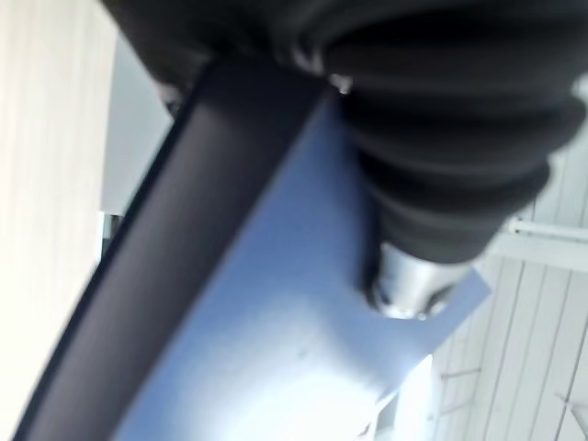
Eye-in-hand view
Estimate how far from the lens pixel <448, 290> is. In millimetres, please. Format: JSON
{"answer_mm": 86}
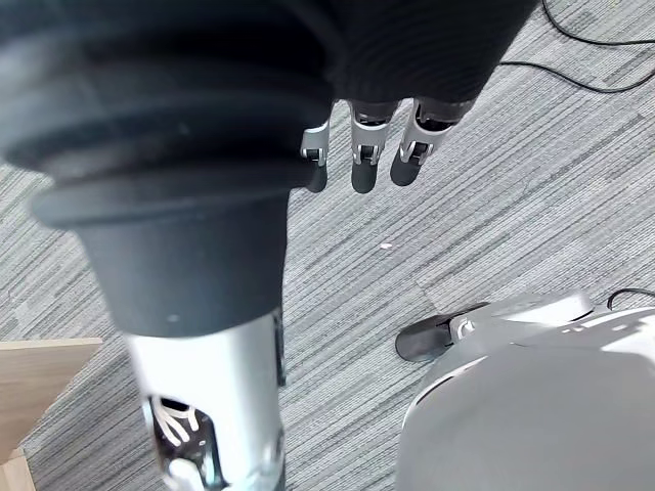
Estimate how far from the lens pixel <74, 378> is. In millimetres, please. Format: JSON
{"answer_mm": 799}
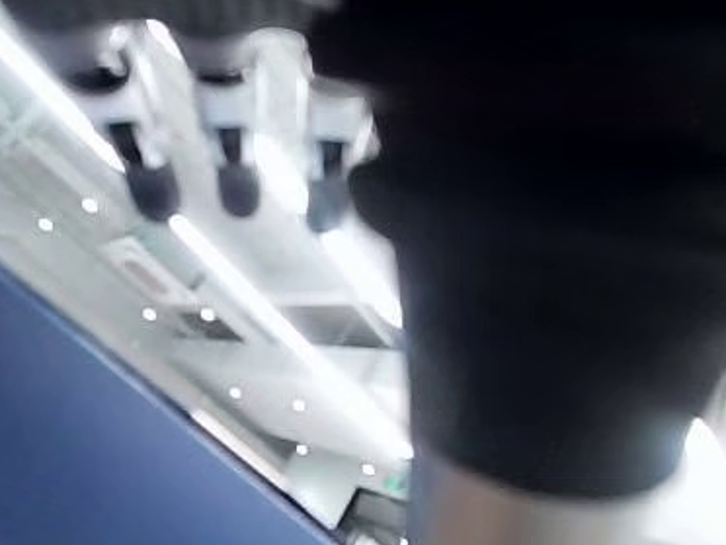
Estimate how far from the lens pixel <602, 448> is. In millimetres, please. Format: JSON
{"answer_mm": 60}
